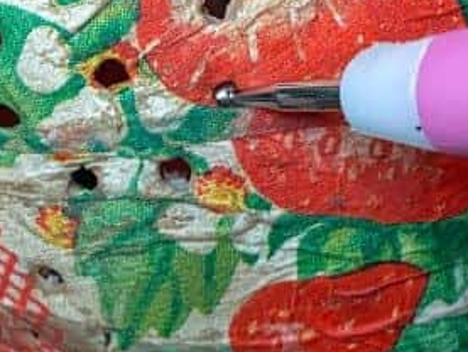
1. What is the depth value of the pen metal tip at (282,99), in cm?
Approx. 30.5 cm
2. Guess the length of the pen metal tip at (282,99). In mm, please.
Approx. 17 mm
